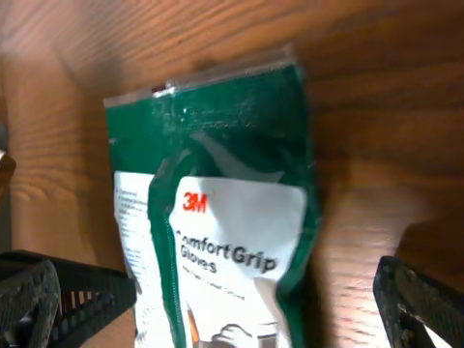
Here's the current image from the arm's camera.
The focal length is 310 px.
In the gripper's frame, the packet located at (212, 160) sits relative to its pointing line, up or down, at two centimetres up.
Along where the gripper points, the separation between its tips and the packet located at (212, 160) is five centimetres.
